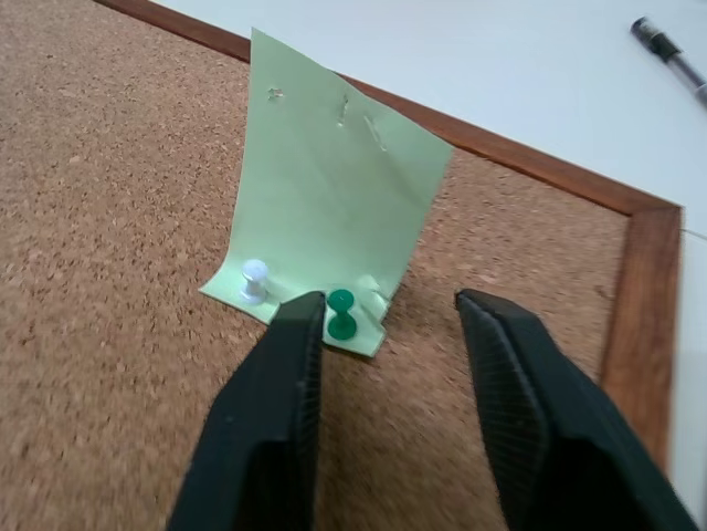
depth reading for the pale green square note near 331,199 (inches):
4
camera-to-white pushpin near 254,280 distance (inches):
4
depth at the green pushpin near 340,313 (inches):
4
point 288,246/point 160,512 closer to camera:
point 160,512
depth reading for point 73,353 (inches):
4
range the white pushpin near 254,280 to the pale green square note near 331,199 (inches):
1
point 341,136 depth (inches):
4
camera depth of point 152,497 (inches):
3
